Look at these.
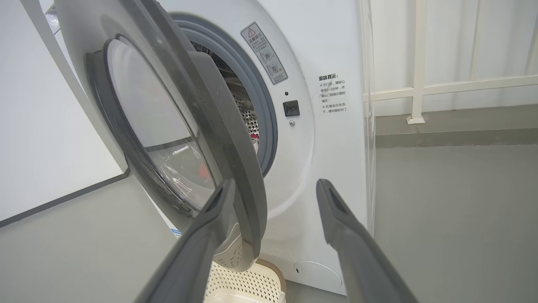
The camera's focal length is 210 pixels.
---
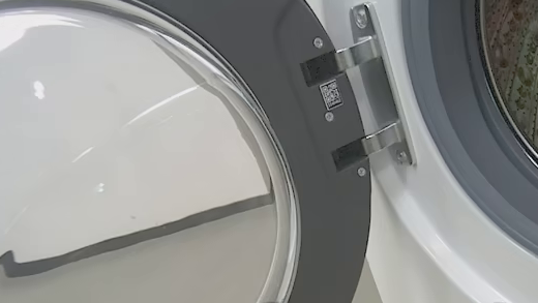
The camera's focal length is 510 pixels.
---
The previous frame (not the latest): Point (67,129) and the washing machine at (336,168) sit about 1671 mm from each other.
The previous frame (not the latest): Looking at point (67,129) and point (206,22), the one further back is point (67,129).
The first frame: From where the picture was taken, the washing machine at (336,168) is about 279 mm away.
